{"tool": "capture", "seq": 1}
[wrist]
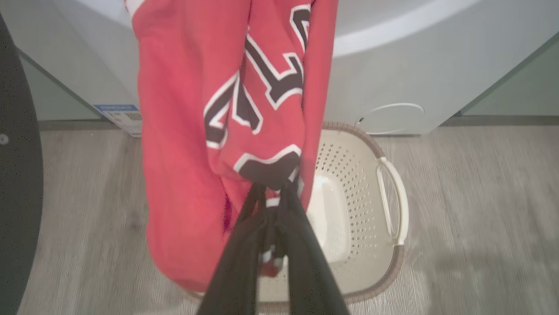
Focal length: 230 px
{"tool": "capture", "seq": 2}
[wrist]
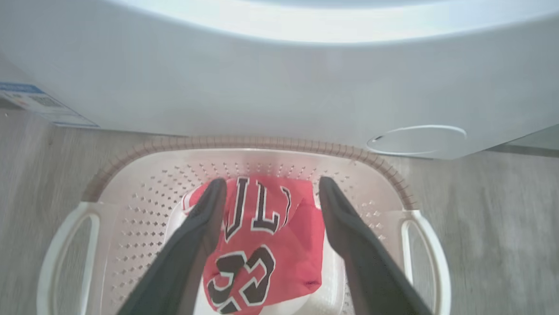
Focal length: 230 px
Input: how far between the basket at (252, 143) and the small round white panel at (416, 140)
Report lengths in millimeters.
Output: Measured in 3D, the distance from the basket at (252, 143) to the small round white panel at (416, 140) is 241mm.
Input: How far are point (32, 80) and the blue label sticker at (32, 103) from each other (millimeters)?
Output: Point (32, 80) and the blue label sticker at (32, 103) sit about 85mm from each other.
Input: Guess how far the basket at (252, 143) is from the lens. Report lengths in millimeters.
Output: The distance from the camera to the basket at (252, 143) is 238mm.
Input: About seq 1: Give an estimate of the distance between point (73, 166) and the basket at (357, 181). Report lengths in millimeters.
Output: distance from point (73, 166) to the basket at (357, 181) is roughly 615mm
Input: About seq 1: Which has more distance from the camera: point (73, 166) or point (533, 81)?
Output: Comparing point (533, 81) with point (73, 166), the object at greater depth is point (73, 166).
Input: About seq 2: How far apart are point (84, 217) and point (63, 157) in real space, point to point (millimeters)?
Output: The straight-line distance between point (84, 217) and point (63, 157) is 246mm.
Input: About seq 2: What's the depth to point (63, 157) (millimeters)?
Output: Judging by eye, point (63, 157) is 378mm from the camera.
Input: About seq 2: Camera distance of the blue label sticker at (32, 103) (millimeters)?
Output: Measured from the camera, the blue label sticker at (32, 103) is 290mm away.
